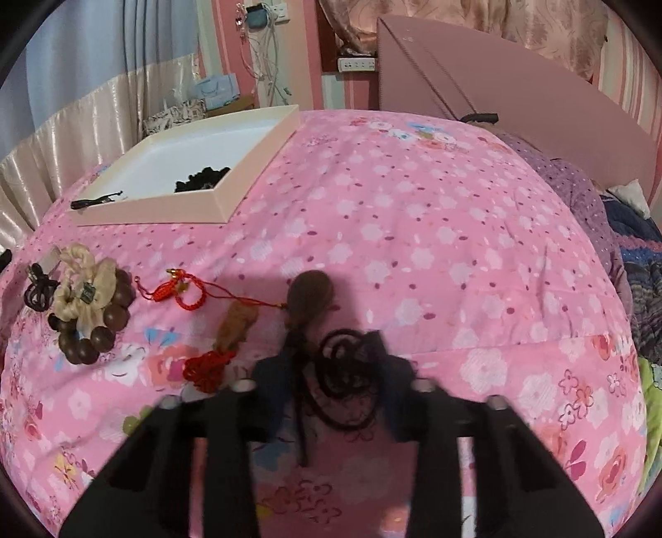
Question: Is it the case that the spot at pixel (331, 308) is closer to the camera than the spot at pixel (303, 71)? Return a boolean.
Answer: True

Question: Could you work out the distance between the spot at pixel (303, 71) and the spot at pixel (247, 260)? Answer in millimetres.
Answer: 965 mm

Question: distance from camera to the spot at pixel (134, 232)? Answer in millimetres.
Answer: 205 mm

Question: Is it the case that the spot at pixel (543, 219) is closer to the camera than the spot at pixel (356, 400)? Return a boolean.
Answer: False

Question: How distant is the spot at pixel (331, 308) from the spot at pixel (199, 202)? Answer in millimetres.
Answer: 137 mm

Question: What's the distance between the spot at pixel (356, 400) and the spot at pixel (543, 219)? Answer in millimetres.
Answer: 225 mm

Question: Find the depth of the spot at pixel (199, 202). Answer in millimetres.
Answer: 181 mm

